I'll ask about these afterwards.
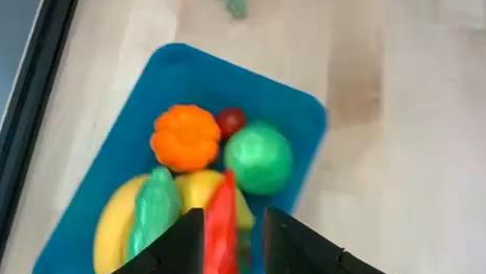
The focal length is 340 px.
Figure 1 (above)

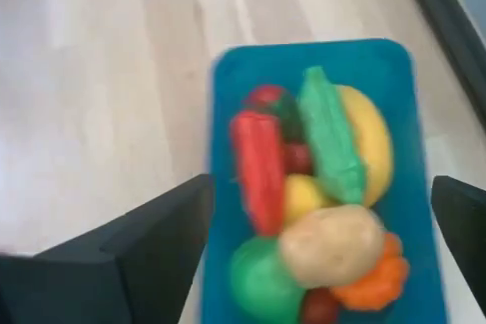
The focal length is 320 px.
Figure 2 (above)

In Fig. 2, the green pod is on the right.
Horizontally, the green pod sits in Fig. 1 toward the left.
